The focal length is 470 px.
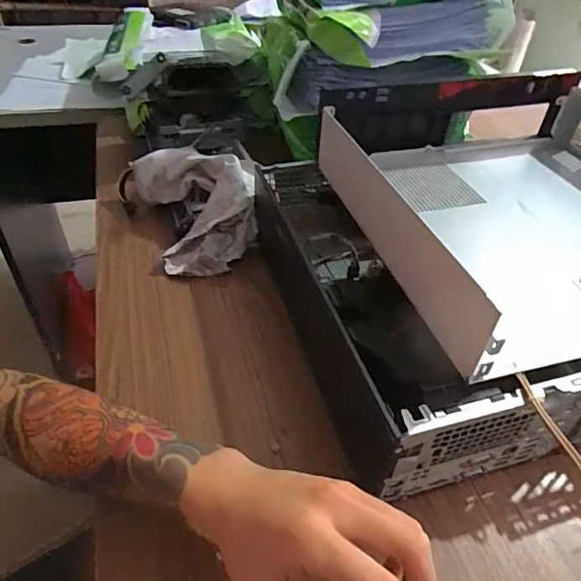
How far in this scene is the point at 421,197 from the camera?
1.760 ft

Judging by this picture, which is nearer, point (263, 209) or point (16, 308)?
point (263, 209)

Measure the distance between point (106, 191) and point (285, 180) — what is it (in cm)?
31.3

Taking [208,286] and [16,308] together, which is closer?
[208,286]

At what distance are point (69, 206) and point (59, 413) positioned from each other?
196.4 centimetres

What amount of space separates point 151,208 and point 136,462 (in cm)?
41.1

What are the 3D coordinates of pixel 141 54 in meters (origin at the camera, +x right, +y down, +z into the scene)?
(-0.272, -0.430, 0.866)

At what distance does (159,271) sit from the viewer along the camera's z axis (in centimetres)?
57.1

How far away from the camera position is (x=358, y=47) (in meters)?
0.654

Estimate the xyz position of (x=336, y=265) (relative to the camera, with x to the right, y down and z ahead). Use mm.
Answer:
(58, -31, 601)

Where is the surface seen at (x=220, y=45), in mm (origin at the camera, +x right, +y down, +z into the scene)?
(-123, -428, 830)

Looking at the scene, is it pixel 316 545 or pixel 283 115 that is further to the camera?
pixel 283 115

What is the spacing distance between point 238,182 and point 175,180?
4.11 inches

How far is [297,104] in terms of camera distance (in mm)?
638

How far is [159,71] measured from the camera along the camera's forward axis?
760mm

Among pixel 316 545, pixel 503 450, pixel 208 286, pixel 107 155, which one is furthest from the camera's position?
pixel 107 155

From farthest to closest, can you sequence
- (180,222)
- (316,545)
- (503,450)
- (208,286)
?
(180,222), (208,286), (503,450), (316,545)

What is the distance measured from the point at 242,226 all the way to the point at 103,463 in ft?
1.095

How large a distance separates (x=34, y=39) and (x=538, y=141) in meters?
1.437

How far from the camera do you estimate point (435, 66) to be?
627 mm

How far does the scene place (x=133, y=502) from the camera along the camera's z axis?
33.8 centimetres

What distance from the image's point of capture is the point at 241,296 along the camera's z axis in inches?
21.50

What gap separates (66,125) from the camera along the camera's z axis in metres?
0.963
